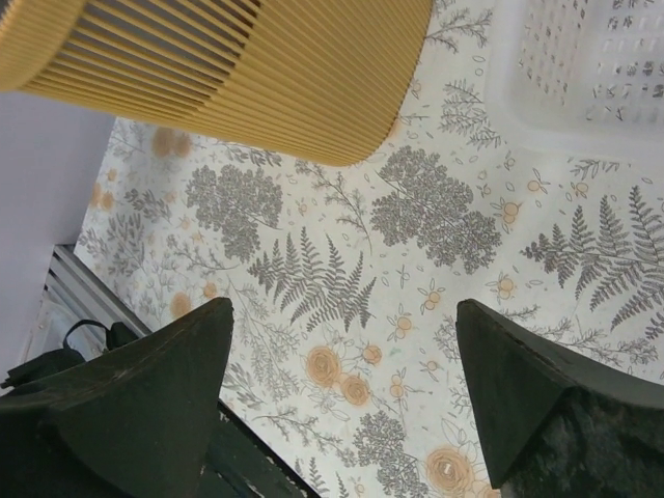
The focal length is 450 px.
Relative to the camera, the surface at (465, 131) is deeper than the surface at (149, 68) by 160 mm.
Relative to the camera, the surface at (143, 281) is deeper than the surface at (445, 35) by 212 mm.
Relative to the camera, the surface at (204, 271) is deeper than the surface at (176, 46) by 321 mm.
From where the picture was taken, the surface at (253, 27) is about 239 mm away.
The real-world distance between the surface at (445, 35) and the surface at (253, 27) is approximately 215 mm.
